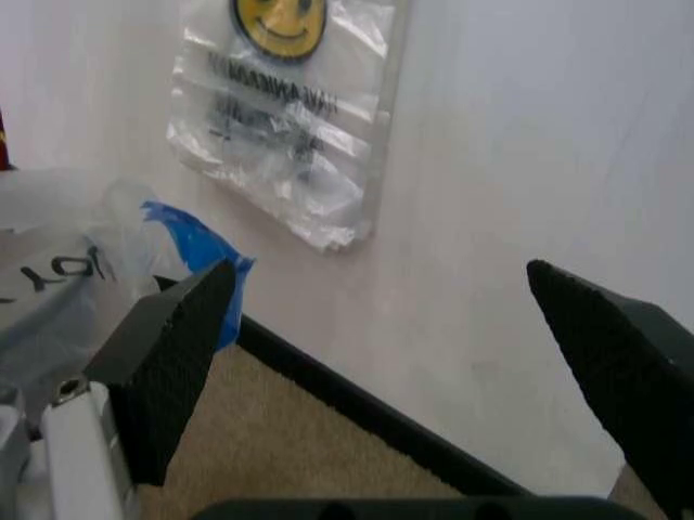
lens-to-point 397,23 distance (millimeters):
367
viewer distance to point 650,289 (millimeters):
351
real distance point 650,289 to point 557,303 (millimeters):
346
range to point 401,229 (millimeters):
448
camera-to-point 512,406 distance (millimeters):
438
